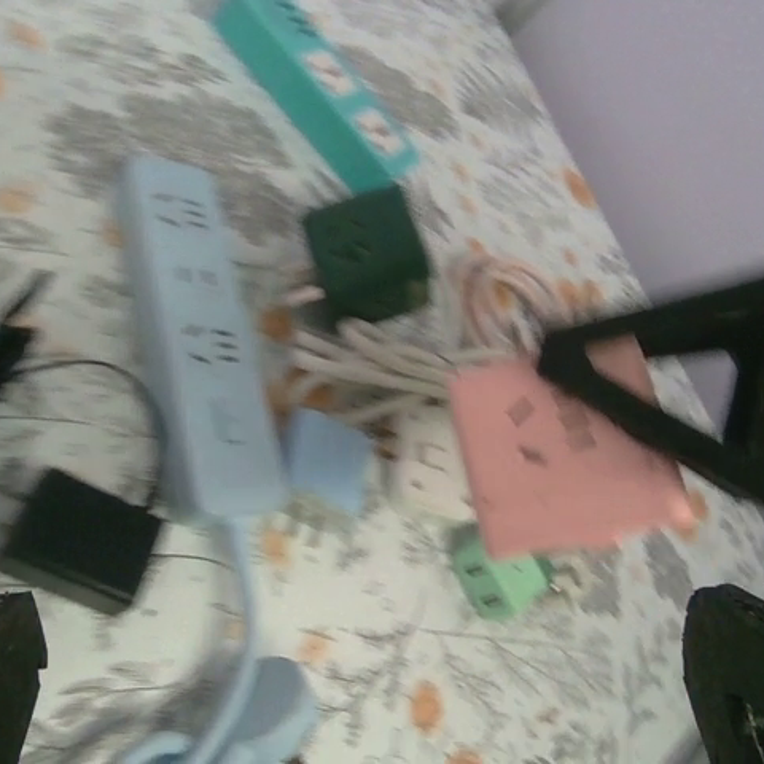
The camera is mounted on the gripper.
- A person stands opposite the camera, facing it. Is 'reach right from the black adapter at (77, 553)' the right advice for getting the teal power strip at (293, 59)?
A) no
B) yes
- A
- To check whether a tray fits between them, you run a ruler from the black adapter toward the teal power strip. Which way in the picture does it point, right or left?
A) left
B) right
- B
- If this photo were turned upside down, which would then appear lower in it: the black adapter or the teal power strip?
A) the teal power strip
B) the black adapter
- A
